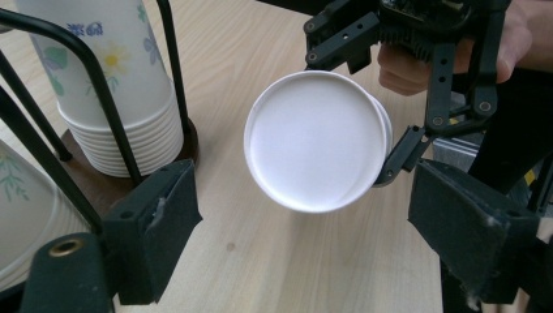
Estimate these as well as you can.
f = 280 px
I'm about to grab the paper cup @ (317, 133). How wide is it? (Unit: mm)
roughly 53mm
